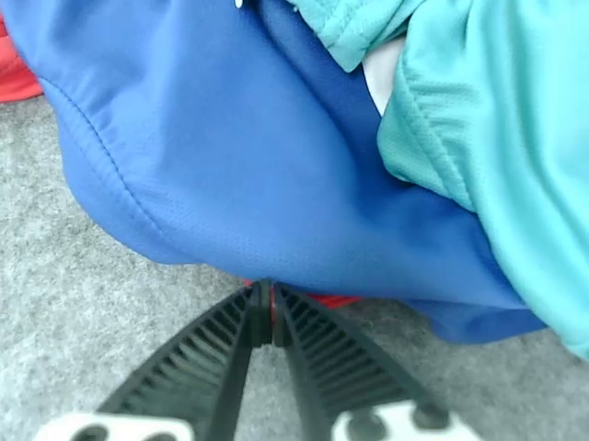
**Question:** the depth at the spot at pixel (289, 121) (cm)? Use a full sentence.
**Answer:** From where the picture was taken, the spot at pixel (289, 121) is about 12.5 cm away.

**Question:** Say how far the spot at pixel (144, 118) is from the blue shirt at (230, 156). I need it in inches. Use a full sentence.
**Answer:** The straight-line distance between the spot at pixel (144, 118) and the blue shirt at (230, 156) is 1.1 in.

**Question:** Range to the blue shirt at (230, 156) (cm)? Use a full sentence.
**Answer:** Seen from the camera, the blue shirt at (230, 156) lies at a depth of 12.2 cm.

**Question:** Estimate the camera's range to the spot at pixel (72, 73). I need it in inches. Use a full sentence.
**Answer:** Looking through the camera, the spot at pixel (72, 73) is about 5.0 in away.

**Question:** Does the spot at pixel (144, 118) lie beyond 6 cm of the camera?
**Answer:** yes

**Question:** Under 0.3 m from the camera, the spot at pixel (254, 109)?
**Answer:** yes

